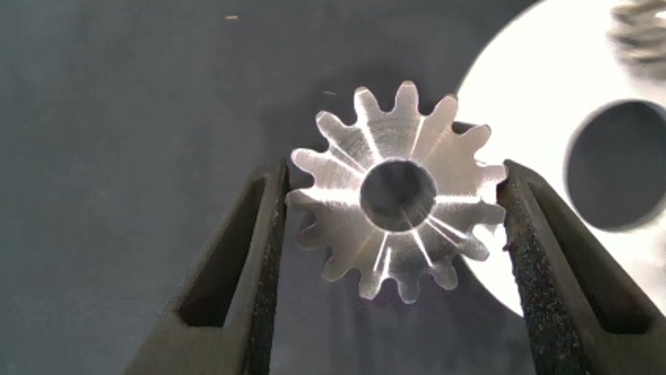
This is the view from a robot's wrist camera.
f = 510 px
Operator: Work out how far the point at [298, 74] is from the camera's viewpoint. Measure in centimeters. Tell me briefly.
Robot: 19.2 cm from the camera.
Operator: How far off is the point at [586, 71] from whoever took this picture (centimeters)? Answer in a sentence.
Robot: Its depth is about 19.0 cm.
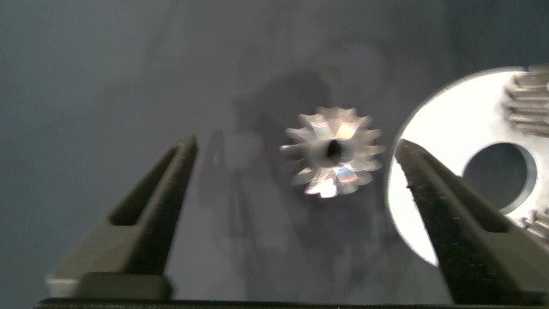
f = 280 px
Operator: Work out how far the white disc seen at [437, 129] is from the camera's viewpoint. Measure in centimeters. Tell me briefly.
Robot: 18.0 cm from the camera.
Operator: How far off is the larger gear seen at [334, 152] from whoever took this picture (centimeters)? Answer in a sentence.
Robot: Its depth is about 16.0 cm.
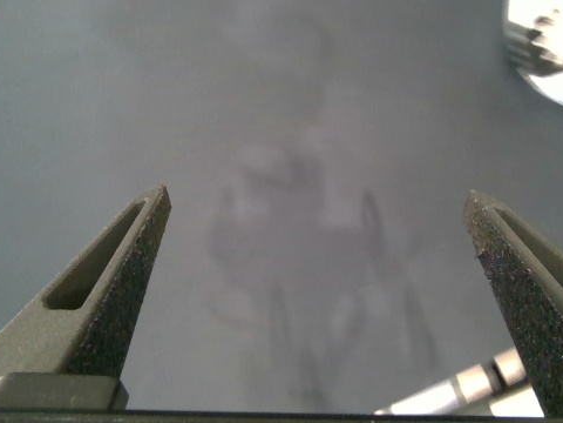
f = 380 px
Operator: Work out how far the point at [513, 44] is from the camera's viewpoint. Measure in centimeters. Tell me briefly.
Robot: 29.0 cm from the camera.
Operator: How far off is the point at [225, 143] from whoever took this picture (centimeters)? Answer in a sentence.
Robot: Its depth is about 29.8 cm.
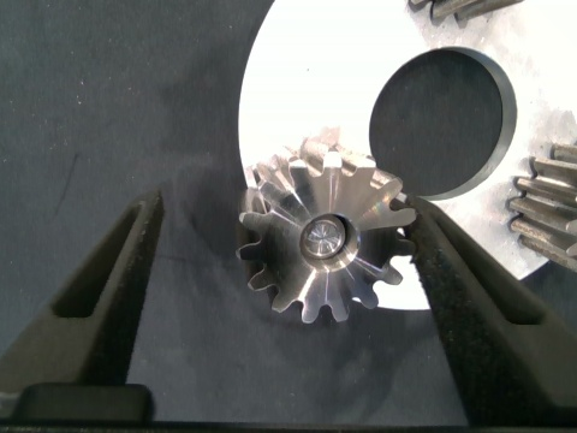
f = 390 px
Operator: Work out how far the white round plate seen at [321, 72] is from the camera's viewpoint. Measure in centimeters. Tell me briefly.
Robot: 13.0 cm from the camera.
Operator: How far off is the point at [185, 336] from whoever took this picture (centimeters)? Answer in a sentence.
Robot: Its depth is about 15.6 cm.
